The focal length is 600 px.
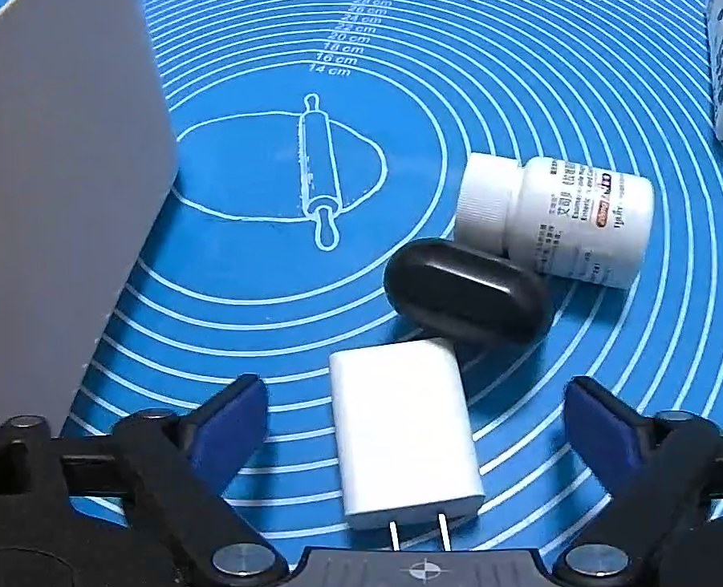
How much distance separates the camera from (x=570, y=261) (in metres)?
0.174

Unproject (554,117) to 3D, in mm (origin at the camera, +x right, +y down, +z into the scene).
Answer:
(82, -75, 240)

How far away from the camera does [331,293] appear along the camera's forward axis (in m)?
0.199

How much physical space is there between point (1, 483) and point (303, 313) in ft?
0.406

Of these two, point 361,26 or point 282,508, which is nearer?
point 282,508

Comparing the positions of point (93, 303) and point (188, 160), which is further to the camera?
point (188, 160)

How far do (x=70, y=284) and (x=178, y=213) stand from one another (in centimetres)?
7.1

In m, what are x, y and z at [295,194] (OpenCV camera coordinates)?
(-0.025, -0.037, 0.226)

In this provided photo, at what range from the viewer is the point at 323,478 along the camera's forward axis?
165 mm

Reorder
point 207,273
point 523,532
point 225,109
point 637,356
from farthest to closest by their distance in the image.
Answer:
point 225,109 → point 207,273 → point 637,356 → point 523,532

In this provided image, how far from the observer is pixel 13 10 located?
10.8 cm

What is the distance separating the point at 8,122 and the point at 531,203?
14.4 cm

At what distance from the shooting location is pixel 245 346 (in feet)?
0.626

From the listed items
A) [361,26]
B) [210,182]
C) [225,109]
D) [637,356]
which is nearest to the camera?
[637,356]

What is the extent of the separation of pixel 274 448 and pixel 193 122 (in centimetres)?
15.8

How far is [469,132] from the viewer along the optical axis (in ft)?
0.780

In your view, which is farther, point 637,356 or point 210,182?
point 210,182

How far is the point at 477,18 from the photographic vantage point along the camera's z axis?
0.941ft

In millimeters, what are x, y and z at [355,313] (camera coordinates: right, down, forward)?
(-2, 6, 194)

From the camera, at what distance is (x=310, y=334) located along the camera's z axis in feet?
0.627

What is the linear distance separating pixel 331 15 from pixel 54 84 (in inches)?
7.90

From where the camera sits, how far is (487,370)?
17.9 cm

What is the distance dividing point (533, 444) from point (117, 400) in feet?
0.427
